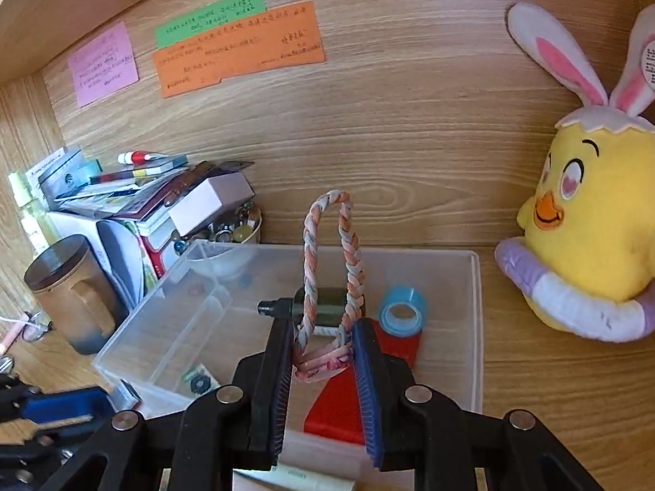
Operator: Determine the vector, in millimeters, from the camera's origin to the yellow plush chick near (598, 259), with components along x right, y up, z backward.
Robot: (181, -8, -169)
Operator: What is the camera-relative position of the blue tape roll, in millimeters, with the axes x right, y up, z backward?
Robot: (71, -41, -268)
